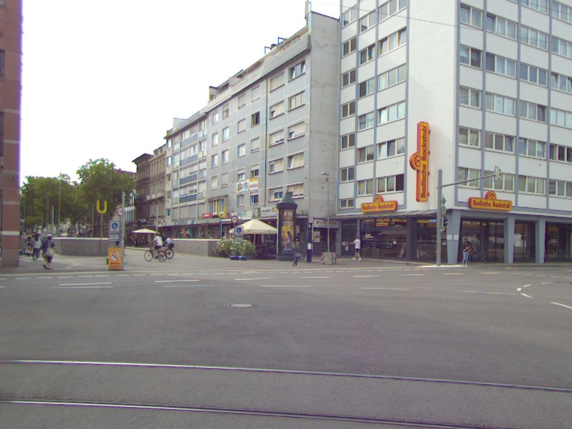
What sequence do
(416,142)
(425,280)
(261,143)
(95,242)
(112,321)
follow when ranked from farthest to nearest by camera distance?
(261,143) > (95,242) > (416,142) > (425,280) > (112,321)

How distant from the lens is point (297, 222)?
47313mm

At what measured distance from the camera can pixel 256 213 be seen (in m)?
52.5

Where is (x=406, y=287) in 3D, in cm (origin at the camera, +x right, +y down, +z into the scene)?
(328, 190, 1345)

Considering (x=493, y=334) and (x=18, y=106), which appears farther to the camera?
(x=18, y=106)

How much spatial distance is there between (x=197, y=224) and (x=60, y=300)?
6318cm

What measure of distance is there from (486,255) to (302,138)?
62.4ft

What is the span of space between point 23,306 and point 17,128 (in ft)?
54.5

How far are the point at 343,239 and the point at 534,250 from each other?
16.3m

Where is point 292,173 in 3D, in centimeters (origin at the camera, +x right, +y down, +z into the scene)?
(65, -379, 4835)

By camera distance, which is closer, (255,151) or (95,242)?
(95,242)

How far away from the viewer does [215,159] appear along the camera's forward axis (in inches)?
2621

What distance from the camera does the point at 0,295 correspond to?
11.0m

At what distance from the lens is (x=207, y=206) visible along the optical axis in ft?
223

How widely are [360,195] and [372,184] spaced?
2001 millimetres

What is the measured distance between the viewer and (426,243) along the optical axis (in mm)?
44822

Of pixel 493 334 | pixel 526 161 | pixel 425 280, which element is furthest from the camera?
pixel 526 161

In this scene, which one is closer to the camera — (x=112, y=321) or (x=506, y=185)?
(x=112, y=321)

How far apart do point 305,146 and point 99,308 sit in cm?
3825

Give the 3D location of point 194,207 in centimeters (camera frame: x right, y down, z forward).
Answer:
(-1329, -100, 7322)

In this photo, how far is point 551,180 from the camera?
41120 millimetres

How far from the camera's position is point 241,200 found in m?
58.5

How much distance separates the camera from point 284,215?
3940 centimetres
